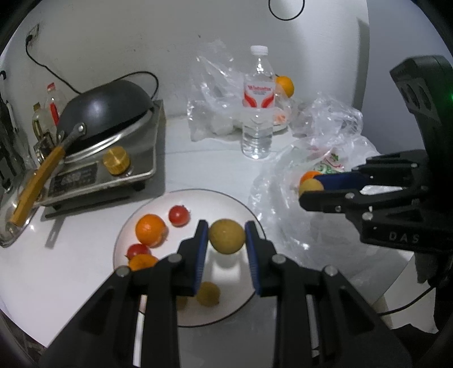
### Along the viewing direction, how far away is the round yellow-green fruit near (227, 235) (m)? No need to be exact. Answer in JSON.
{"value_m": 0.11}

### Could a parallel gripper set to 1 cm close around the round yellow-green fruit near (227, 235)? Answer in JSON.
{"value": false}

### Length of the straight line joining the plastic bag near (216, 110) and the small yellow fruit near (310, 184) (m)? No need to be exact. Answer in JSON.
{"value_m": 0.28}

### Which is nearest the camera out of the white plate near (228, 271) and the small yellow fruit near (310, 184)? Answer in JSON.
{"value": "small yellow fruit"}

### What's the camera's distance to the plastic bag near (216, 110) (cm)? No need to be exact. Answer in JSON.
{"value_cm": 36}

